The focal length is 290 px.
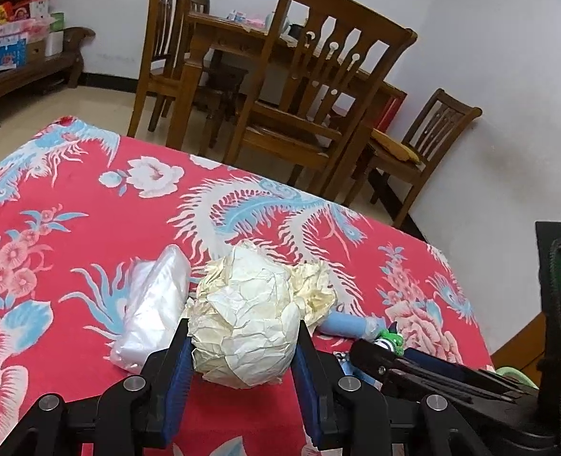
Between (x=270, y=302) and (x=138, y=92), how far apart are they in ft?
4.496

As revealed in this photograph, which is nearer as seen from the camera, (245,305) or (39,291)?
(245,305)

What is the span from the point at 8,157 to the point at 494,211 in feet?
5.231

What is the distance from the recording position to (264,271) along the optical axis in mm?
104

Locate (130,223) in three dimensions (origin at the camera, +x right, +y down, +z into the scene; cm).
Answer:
(-11.3, -0.5, 20.5)

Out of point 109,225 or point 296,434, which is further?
point 109,225

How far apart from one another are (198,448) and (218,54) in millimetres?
2290

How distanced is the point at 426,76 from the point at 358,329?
7.235 ft

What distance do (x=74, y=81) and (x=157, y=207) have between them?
2.501 m

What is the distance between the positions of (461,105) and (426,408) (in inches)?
69.23

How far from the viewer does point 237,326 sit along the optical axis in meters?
0.087

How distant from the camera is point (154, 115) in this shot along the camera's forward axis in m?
1.532

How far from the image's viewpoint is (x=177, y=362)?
8.0 cm

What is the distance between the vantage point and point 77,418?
52 millimetres

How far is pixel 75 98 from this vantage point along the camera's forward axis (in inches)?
65.29

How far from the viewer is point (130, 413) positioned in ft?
0.181

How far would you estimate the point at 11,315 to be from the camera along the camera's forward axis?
0.353 feet

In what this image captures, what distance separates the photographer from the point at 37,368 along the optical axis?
0.097 metres

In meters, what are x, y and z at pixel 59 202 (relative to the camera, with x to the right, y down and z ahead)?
(-0.174, -0.024, 0.187)

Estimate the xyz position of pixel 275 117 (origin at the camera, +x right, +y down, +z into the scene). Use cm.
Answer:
(-1.1, -35.4, 89.8)

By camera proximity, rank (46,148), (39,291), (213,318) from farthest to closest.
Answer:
(46,148) → (39,291) → (213,318)

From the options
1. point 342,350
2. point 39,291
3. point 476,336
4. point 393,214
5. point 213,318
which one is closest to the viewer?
point 213,318

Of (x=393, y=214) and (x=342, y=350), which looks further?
(x=393, y=214)
